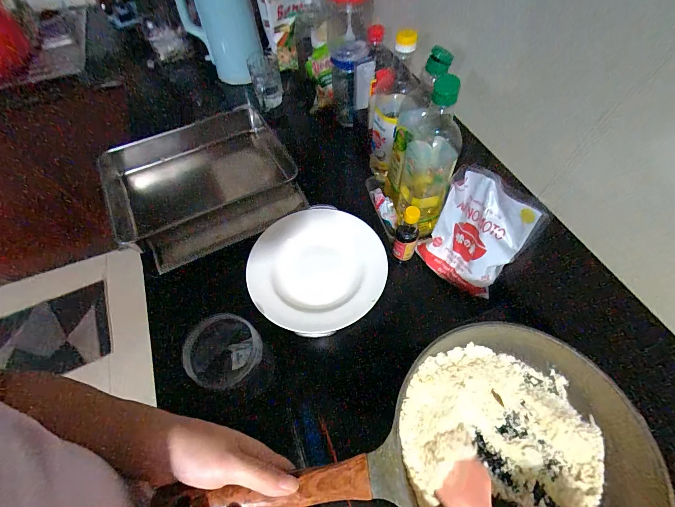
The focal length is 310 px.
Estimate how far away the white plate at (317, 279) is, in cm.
48.7
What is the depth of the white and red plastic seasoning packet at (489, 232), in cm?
50.8
